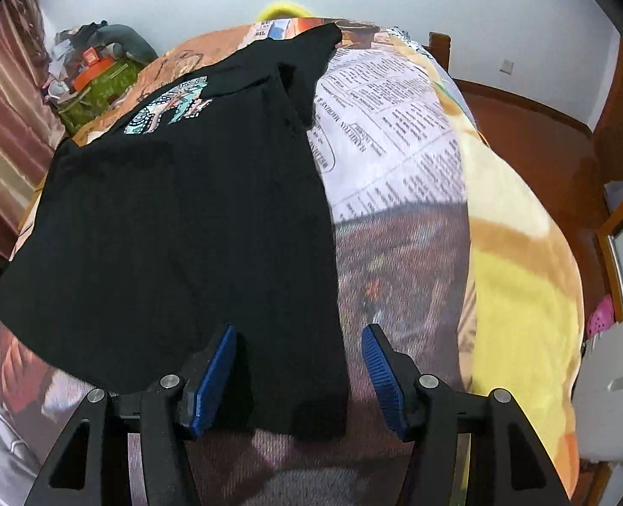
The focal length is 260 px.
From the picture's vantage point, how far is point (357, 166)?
0.147 m

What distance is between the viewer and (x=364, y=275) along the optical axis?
12.4cm

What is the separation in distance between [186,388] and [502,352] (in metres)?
0.130

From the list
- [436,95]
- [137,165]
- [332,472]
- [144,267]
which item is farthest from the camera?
[137,165]

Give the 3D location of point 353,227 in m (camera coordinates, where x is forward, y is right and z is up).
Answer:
(0.135, 0.021, 0.013)

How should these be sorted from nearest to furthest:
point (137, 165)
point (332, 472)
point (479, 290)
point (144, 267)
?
point (332, 472) → point (479, 290) → point (144, 267) → point (137, 165)

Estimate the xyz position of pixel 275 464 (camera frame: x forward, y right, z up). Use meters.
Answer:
(0.085, -0.014, -0.088)

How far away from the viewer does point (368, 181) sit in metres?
0.143

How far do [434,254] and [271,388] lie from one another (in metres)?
0.097

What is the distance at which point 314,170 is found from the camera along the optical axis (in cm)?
15.1

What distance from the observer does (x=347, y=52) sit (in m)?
0.247

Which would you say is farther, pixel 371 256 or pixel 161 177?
pixel 161 177

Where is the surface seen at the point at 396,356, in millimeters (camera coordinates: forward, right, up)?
(85, 30, -36)

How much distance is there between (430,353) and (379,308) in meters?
0.031

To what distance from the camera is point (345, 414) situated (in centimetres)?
9.3

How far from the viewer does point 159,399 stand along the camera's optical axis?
0.194 ft

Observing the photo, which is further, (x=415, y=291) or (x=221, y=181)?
(x=221, y=181)

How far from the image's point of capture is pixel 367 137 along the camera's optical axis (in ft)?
0.499

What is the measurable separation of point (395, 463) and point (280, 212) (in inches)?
5.28

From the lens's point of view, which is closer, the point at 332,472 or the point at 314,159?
the point at 332,472

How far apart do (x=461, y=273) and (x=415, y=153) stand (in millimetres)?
76

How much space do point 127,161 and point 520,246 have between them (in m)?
0.322

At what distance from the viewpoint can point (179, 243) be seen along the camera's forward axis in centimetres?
14.3
